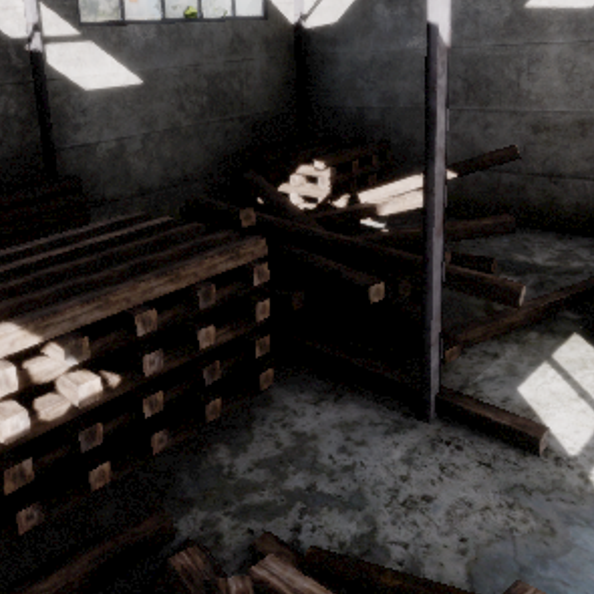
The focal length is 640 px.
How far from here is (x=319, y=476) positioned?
694 cm

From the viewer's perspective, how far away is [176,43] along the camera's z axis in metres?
13.4

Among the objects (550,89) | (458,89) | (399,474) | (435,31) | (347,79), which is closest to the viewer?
(435,31)

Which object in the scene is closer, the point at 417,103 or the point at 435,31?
the point at 435,31

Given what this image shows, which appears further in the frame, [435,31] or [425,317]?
[425,317]

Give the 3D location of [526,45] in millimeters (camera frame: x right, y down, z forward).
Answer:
(4565, -5183, 13382)

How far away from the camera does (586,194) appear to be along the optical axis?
45.1 ft

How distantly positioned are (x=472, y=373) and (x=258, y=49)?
33.6 ft

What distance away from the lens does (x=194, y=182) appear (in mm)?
14856

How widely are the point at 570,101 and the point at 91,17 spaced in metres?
34.6

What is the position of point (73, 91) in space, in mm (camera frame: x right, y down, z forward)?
(-4415, -4044, 11761)

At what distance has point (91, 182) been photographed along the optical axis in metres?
12.6

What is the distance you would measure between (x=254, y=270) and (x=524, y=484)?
338 cm

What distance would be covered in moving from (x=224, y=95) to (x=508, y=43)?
20.5ft

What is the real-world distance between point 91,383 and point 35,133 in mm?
7328

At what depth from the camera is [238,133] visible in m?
15.6

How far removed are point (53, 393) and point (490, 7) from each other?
1199cm

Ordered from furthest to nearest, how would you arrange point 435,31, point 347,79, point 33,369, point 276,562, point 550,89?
point 347,79, point 550,89, point 435,31, point 33,369, point 276,562

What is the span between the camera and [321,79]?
16588 mm

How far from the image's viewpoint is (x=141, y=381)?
676cm

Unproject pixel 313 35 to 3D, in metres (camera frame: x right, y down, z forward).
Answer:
(0.37, -6.85, 16.28)

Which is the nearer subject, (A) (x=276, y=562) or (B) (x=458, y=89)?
(A) (x=276, y=562)

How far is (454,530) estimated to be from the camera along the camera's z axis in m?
6.30
